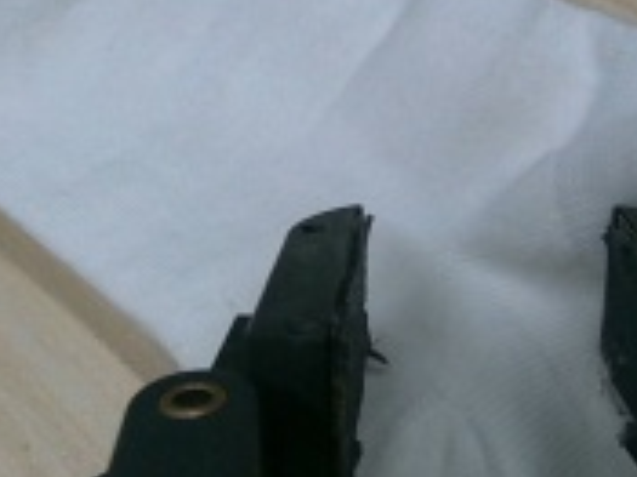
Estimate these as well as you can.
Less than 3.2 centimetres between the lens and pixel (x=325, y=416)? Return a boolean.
false
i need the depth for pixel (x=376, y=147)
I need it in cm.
Maybe 11.6 centimetres.
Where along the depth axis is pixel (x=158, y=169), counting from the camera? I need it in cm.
The camera is 12.9 centimetres from pixel (x=158, y=169).
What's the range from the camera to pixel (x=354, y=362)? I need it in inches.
Roughly 3.1 inches.
